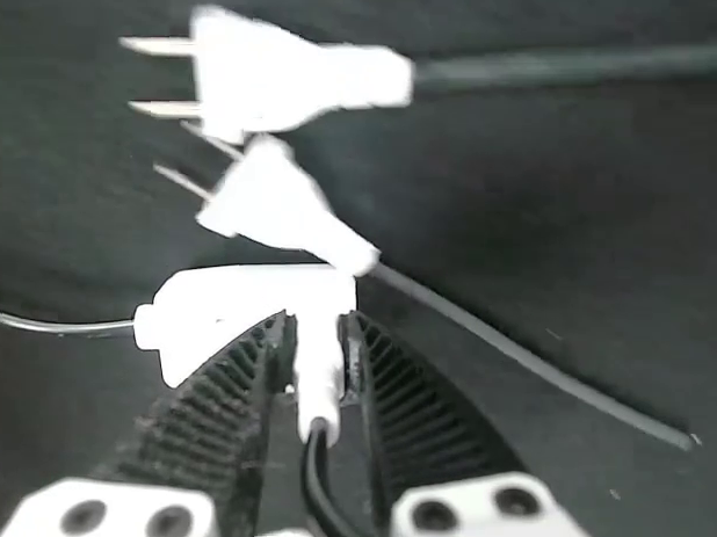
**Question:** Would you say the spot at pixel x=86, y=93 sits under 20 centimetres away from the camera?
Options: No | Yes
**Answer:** Yes

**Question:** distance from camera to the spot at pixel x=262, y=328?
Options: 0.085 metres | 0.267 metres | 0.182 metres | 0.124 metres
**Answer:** 0.124 metres

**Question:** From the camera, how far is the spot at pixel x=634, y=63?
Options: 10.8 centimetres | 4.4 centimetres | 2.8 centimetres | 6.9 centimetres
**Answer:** 10.8 centimetres

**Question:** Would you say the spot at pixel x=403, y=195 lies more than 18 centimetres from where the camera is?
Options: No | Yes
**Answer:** No

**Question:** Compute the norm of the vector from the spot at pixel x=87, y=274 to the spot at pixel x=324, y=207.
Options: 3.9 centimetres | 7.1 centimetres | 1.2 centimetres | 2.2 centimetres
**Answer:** 7.1 centimetres

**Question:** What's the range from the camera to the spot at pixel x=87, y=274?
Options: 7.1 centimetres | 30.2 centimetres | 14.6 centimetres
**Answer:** 14.6 centimetres

